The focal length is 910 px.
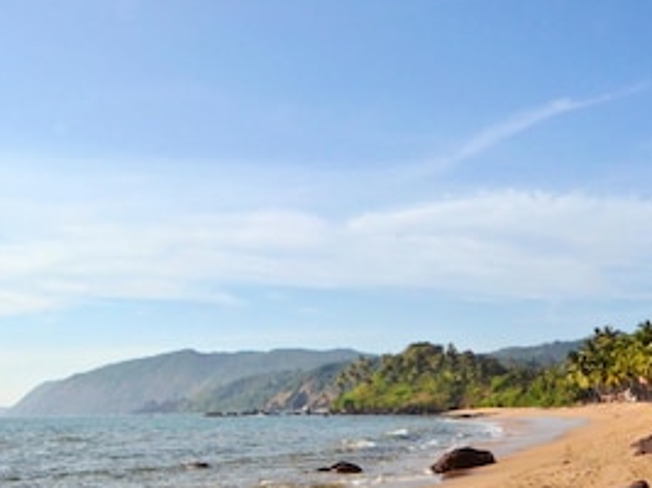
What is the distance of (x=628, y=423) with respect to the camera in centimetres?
6752

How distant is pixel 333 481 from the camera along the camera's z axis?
37023 mm

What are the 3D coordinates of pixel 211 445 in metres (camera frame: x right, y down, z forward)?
(-9.76, 16.90, 77.14)

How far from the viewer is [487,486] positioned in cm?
2912

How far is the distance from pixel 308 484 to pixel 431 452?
22.1 m

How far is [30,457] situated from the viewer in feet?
200

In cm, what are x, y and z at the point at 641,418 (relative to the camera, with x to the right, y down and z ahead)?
(2445, 1349, 7213)

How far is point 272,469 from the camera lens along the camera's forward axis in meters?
46.0

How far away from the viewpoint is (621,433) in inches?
2146

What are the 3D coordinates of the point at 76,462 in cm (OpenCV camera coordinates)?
(-1499, 1304, 5467)

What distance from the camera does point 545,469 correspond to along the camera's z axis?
33.9 metres

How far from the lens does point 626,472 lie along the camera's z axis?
28842 mm

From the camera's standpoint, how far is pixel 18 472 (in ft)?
155
